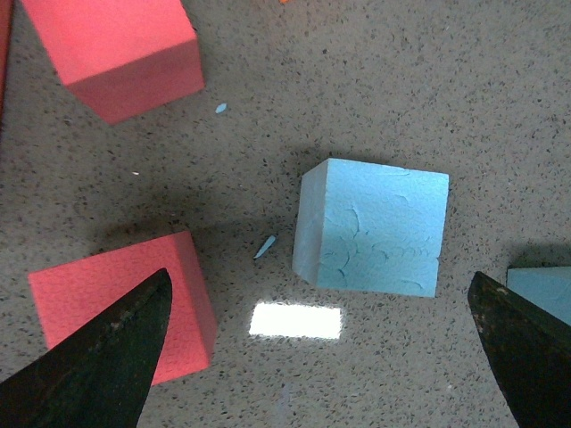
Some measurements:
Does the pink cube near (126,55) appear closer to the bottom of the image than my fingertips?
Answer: no
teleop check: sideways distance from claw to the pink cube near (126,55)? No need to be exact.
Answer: left 8 cm
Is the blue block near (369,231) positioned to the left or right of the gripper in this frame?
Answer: right
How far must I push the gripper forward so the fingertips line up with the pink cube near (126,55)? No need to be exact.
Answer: ~9 cm
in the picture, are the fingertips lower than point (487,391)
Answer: no
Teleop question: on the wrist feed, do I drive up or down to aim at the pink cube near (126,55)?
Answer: up
